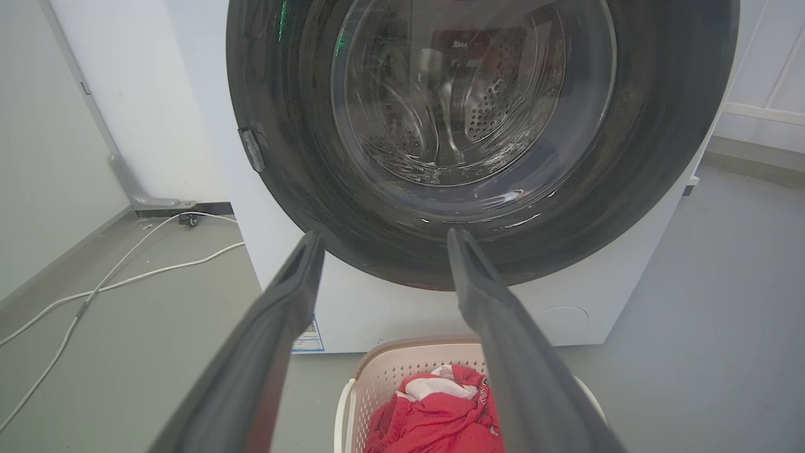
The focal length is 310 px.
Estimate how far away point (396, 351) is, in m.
0.458
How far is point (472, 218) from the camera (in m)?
0.411
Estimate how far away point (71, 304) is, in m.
0.752
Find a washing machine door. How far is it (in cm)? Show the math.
Pixel: (660, 158)
Opposite edges: (243, 145), (699, 145)
Size in the image = 699 - 243 = 456 px
Real size: about 48.2 cm
Distance from the camera = focal length * real size / size in the image = 310 * 48.2 / 456 = 32.8 cm
